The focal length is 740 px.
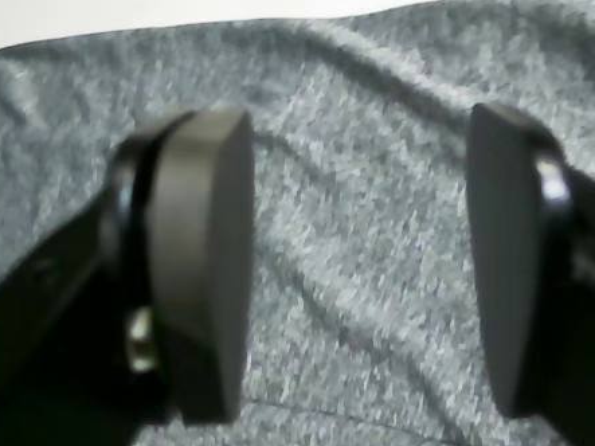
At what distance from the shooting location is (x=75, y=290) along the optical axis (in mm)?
80

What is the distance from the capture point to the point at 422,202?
25.1cm

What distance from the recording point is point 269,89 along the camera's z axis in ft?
1.027

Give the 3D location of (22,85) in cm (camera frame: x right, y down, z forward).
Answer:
(-15.2, -7.8, 41.8)

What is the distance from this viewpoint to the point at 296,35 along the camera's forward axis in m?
0.314

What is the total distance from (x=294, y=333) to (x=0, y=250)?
175 mm

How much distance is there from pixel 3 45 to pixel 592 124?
0.355m

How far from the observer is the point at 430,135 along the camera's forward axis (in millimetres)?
259

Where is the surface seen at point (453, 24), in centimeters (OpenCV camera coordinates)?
(5.9, -7.5, 27.2)

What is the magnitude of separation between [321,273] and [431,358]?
5.3 centimetres

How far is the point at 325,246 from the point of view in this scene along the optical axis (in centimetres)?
26.7

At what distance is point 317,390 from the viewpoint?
0.249 m

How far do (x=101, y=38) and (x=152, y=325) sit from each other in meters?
0.335

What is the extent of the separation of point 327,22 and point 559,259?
0.786 ft

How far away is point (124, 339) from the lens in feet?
0.290

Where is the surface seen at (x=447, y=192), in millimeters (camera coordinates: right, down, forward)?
(51, -11, 247)

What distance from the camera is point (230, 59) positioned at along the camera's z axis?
334 mm
